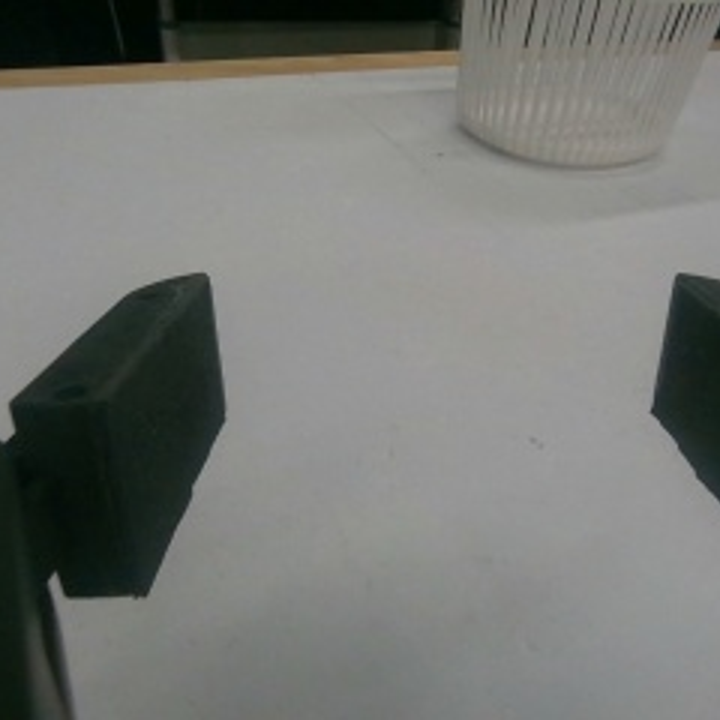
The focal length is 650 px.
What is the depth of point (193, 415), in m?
0.096
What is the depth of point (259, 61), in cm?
49.3
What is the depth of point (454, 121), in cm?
38.8
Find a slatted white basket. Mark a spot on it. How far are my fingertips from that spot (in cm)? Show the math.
Where the fingertips would meet: at (437, 332), depth ≈ 10.8 cm
Slatted white basket: at (577, 67), depth ≈ 30.6 cm
Ahead = object depth − fingertip depth = 30.6 − 10.8 = 19.8 cm
Right of the fingertips ≈ 7.5 cm
Down from the fingertips ≈ -13.4 cm
Straight-line distance = √(ahead² + right² + down²) = √(19.8² + 7.5² + (-13.4)²) = 25.1 cm
